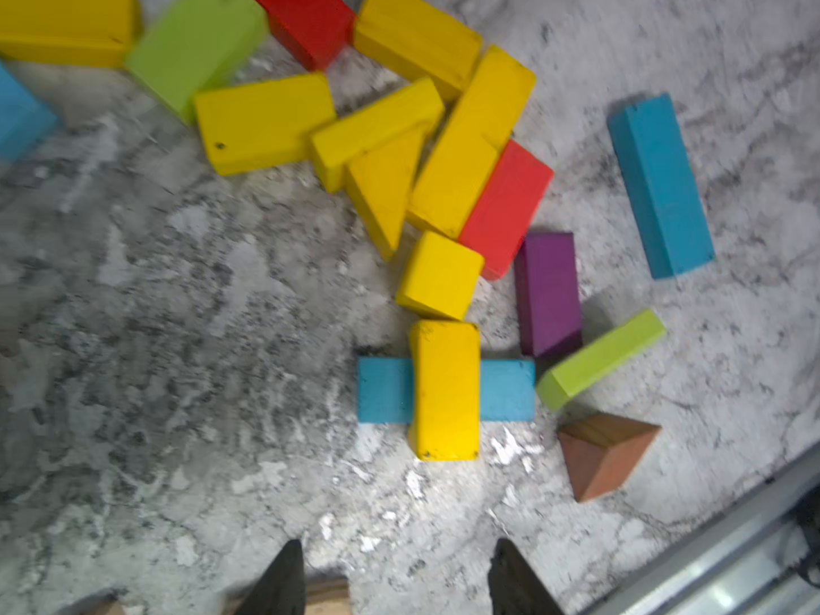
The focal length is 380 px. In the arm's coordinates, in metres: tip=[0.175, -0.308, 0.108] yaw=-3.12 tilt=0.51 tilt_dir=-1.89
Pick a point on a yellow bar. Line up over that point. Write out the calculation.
Yellow bar: at (445, 353)
Where the gripper would land: (357, 451)
Error right in the picture ~ 0.036 m
Error up in the picture ~ 0.046 m
Picture right, in the arm's axes = (cos(yaw), sin(yaw)) = (cos(-3.12), sin(-3.12)) = (-1.000, -0.022)
Picture up, in the arm's axes = (-sin(yaw), cos(yaw)) = (0.022, -1.000)
Move = error right * picture right + error up * picture up = 0.036 * (-1.000, -0.022) + 0.046 * (0.022, -1.000) = (-0.035, -0.047) m
Target = tip + move = (0.175, -0.308) + (-0.035, -0.047) = (0.140, -0.355) m
Length of the move = sqrt((-0.035)**2 + (-0.047)**2) = 0.059 m
Already lined up (within 0.02 m)? 0.059 >= 0.02, so no
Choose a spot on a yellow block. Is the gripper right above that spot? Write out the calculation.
Yellow block: at (257, 121)
Where the gripper would land: (357, 451)
Error right in the picture ~ -0.045 m
Error up in the picture ~ 0.143 m
Picture right, in the arm's axes = (cos(yaw), sin(yaw)) = (cos(-3.12), sin(-3.12)) = (-1.000, -0.022)
Picture up, in the arm's axes = (-sin(yaw), cos(yaw)) = (0.022, -1.000)
Move = error right * picture right + error up * picture up = -0.045 * (-1.000, -0.022) + 0.143 * (0.022, -1.000) = (0.048, -0.142) m
Target = tip + move = (0.175, -0.308) + (0.048, -0.142) = (0.223, -0.450) m
Length of the move = sqrt(0.048**2 + (-0.142)**2) = 0.150 m
Lined up (within 0.02 m)? 0.150 >= 0.02, so no
